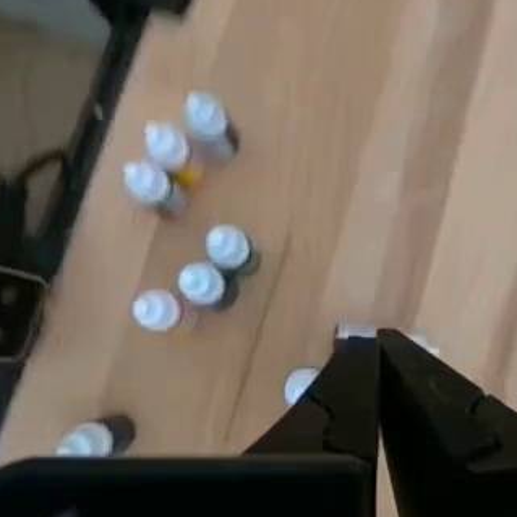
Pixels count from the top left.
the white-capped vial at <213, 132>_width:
1.9 cm
